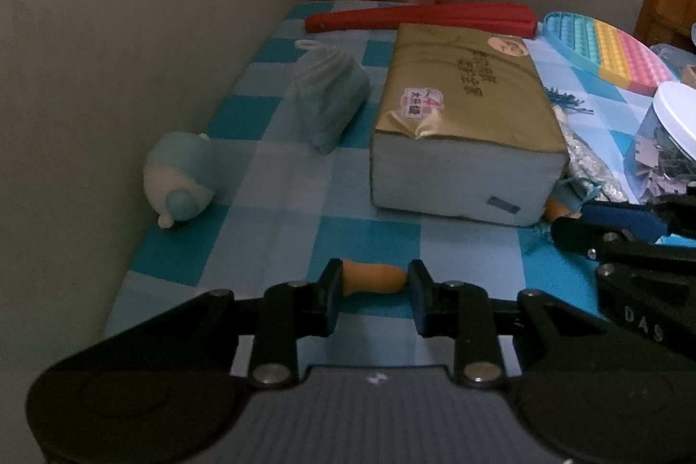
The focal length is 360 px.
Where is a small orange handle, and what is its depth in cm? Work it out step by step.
Pixel: (373, 277)
Opposite edges: (374, 263), (374, 293)
Size in pixels = 293 - 263 = 30 px
Physical size ≈ 1.3 cm
Distance = focal length · physical size / size in pixels = 360 · 1.3 / 30 = 15.6 cm
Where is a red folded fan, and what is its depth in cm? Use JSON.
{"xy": [424, 16], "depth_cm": 36.7}
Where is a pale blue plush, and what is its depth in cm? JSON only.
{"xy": [181, 179], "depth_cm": 16.3}
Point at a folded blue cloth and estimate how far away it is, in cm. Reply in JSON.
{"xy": [328, 95], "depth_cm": 21.4}
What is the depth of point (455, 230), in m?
0.189
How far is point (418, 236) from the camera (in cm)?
18.6
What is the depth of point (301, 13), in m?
0.405
